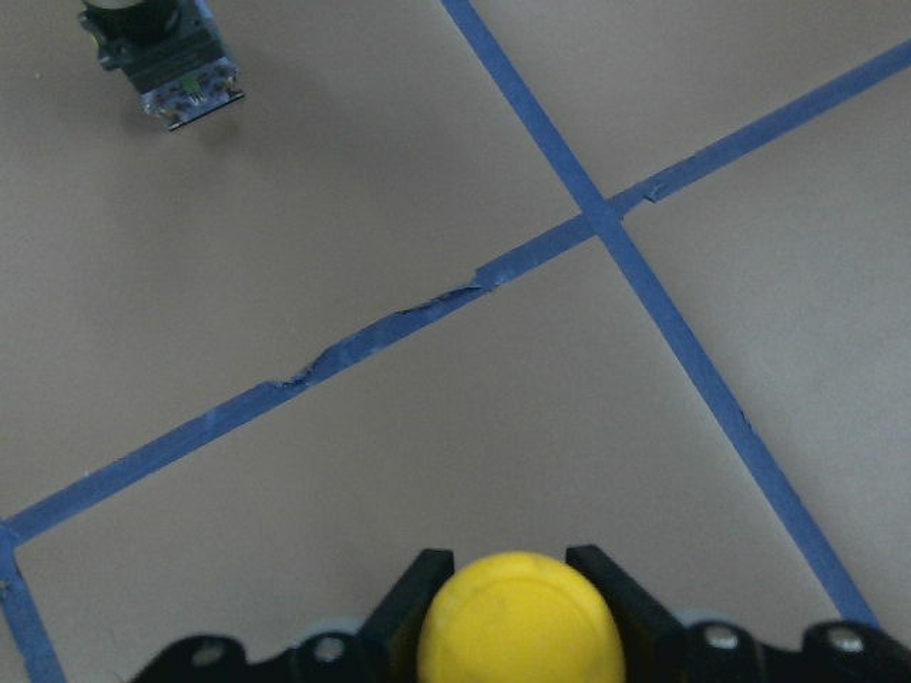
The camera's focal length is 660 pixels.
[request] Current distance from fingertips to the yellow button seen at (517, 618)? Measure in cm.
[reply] 3.3
